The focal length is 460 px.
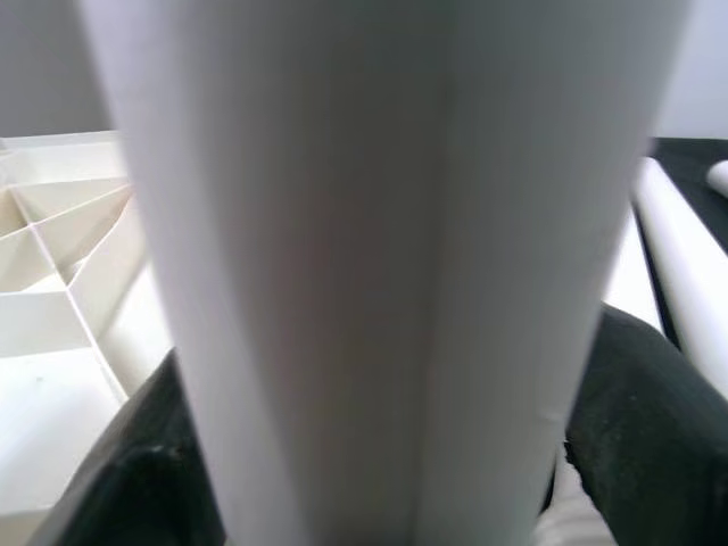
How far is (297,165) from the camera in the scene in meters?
0.046

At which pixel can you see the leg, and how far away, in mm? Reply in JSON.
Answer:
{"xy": [377, 261], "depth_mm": 48}

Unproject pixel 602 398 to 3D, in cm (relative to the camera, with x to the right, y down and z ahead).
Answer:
(3.5, 1.9, 6.7)

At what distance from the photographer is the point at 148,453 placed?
5.8 centimetres

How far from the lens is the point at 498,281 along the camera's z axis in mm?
50

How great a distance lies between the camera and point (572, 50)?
4.3 cm

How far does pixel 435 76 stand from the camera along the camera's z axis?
0.042 m

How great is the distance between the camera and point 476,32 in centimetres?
4.0

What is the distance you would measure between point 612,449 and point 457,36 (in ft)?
0.194

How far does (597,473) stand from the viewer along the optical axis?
0.067m

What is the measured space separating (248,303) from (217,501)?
32 millimetres

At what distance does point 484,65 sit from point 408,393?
36 mm

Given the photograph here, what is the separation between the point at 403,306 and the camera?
50 millimetres

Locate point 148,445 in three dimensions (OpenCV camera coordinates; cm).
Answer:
(-2.7, 2.3, 5.8)

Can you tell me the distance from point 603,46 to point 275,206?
3.6 cm
